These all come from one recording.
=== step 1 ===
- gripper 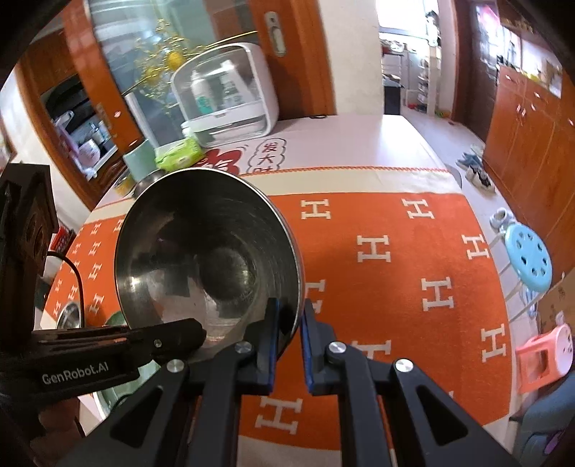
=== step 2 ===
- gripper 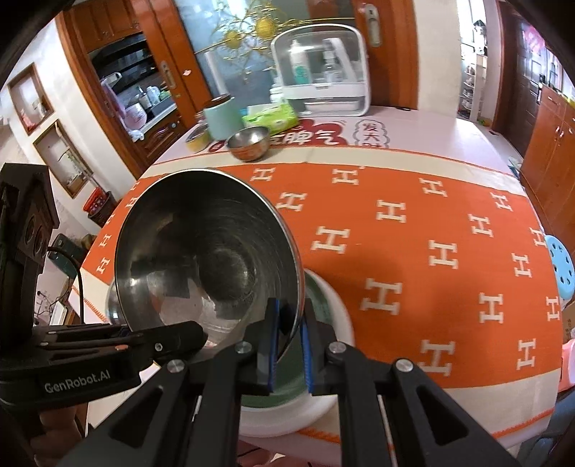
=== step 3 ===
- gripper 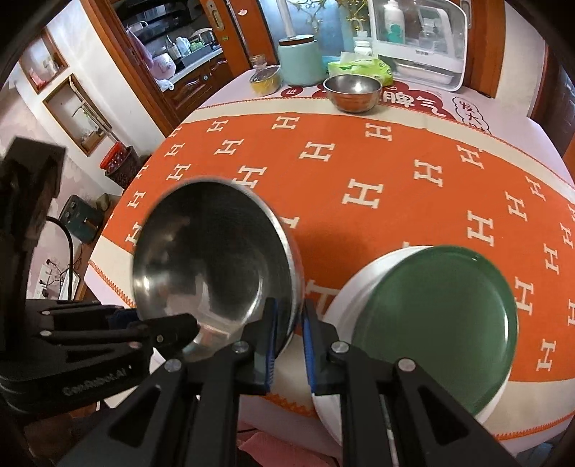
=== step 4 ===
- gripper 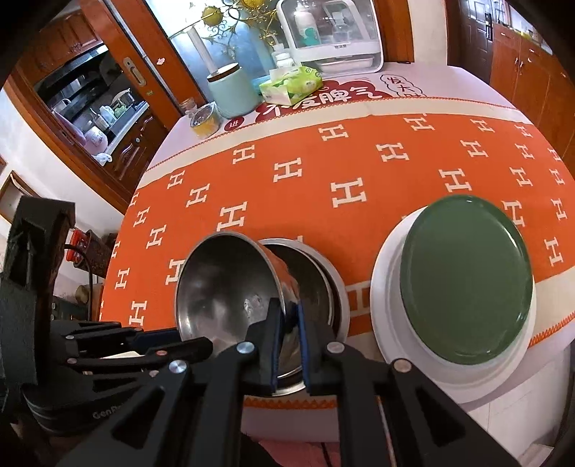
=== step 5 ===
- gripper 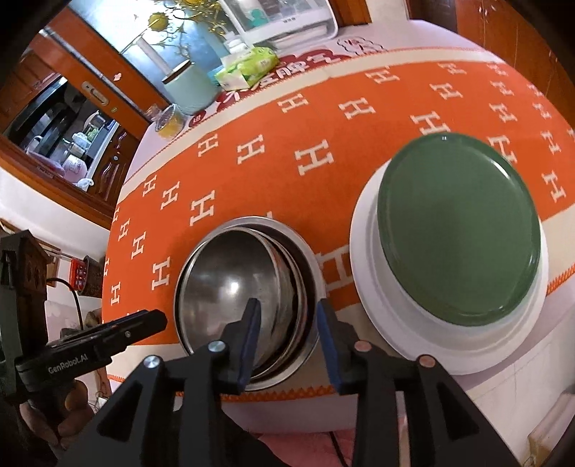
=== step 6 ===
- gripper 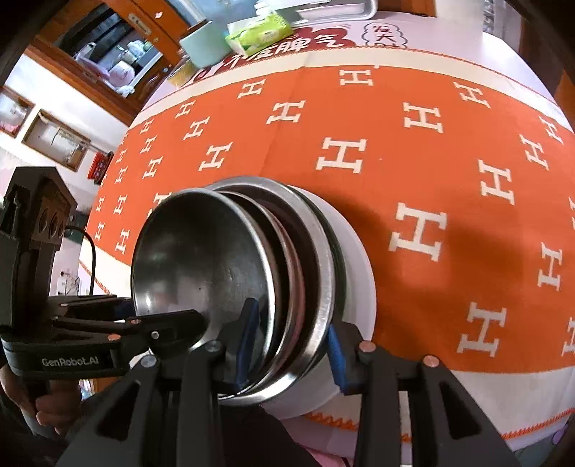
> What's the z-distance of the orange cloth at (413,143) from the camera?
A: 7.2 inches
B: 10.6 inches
A
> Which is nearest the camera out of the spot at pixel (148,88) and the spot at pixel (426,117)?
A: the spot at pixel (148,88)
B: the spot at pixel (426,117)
B
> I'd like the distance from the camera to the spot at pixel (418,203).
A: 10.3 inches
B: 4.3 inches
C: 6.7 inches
C
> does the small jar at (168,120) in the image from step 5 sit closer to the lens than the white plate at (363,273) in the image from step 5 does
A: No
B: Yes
A
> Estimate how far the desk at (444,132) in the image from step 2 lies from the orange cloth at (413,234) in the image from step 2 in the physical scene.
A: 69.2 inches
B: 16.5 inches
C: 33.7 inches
B
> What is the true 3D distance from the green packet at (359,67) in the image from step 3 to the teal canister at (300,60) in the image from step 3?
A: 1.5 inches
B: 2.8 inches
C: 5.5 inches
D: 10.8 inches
C
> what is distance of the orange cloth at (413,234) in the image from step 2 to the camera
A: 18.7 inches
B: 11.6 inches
B
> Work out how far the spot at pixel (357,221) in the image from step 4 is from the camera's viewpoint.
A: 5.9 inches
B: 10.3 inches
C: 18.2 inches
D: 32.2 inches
B
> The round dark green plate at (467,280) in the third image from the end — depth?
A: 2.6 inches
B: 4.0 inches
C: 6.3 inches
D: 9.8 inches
C
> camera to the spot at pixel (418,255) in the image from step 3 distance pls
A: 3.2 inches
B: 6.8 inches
B
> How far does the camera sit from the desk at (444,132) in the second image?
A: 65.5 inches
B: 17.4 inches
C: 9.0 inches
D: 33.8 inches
B
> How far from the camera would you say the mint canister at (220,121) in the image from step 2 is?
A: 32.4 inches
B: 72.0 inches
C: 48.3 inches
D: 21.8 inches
D
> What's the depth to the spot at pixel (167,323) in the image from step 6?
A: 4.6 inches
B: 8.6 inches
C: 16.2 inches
A
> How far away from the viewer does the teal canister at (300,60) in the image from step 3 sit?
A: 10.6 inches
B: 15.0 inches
B
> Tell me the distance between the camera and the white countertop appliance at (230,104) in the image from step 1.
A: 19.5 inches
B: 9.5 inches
A
